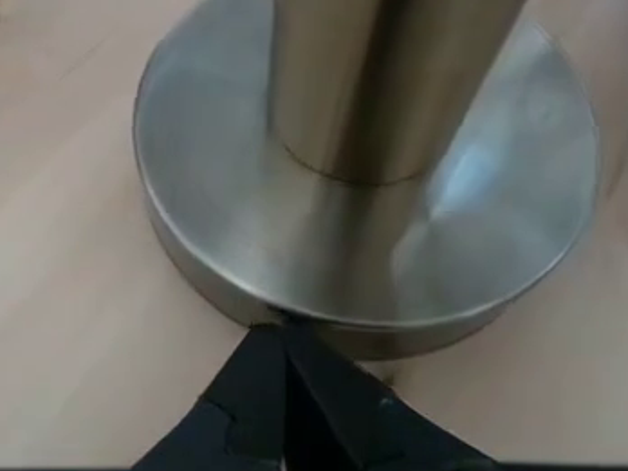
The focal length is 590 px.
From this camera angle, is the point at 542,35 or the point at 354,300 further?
the point at 542,35

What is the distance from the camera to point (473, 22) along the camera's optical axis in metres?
0.087

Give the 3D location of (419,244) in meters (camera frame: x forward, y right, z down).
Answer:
(0.109, 0.019, 0.002)

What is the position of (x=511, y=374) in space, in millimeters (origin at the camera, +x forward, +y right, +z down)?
(110, 35, 25)

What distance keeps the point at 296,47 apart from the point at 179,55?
38 millimetres

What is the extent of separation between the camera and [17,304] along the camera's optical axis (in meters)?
0.109

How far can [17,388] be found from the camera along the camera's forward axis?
0.100 meters

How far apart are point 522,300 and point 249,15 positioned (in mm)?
82

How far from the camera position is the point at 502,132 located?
0.123 m

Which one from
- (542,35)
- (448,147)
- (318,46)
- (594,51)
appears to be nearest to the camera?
(318,46)

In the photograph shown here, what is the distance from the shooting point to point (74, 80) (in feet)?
0.469

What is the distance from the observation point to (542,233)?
11.4 centimetres

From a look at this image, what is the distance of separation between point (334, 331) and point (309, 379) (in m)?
0.022

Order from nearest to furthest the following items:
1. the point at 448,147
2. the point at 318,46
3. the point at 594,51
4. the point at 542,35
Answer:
the point at 318,46 < the point at 448,147 < the point at 542,35 < the point at 594,51

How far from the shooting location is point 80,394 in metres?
0.101

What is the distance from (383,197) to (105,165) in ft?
0.212

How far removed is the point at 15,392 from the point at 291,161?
67mm

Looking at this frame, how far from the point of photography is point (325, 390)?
0.077 m

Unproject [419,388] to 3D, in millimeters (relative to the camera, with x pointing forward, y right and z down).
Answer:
(107, 18, 27)

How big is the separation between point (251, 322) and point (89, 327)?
32 mm

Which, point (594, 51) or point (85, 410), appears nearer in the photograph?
point (85, 410)

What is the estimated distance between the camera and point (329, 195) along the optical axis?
11.1 cm
